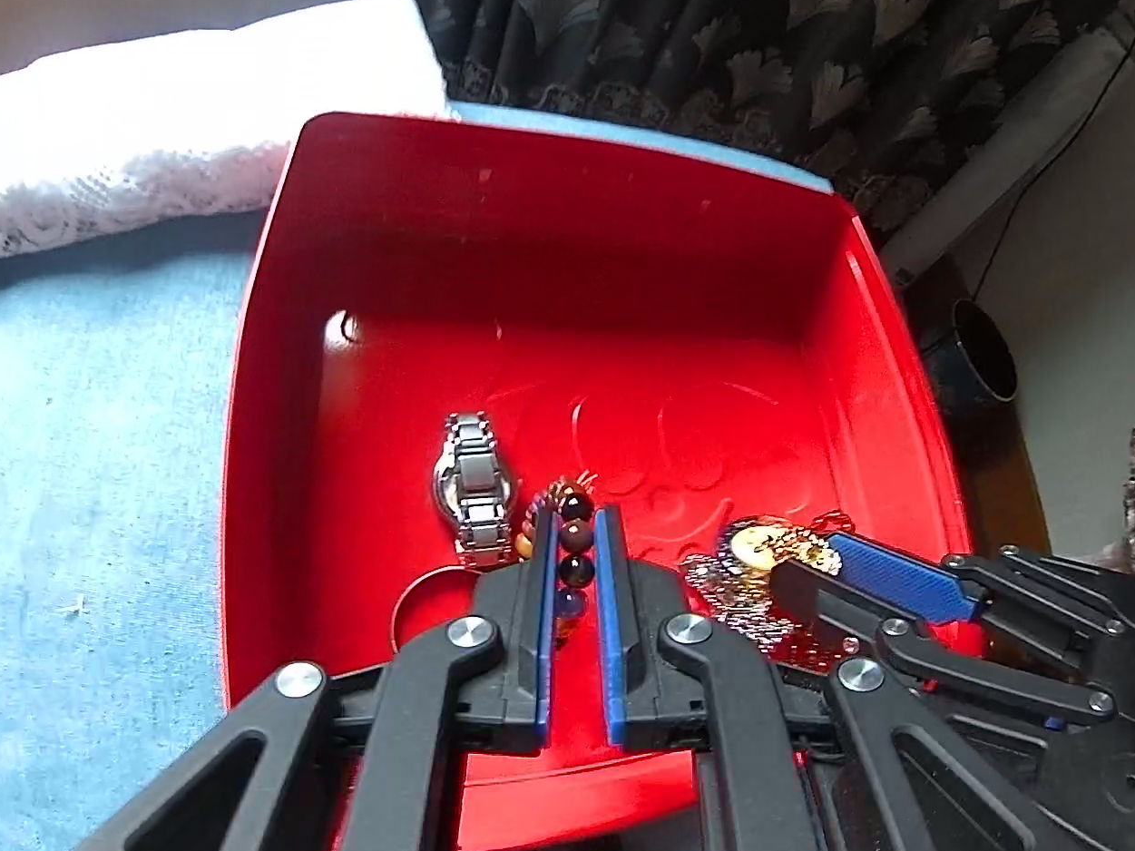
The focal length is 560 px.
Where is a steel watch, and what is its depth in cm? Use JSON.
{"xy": [472, 487], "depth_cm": 18.2}
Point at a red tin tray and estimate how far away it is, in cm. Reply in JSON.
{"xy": [538, 189], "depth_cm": 22.9}
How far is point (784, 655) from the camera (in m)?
0.191
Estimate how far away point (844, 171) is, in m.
1.031
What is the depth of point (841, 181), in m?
1.049
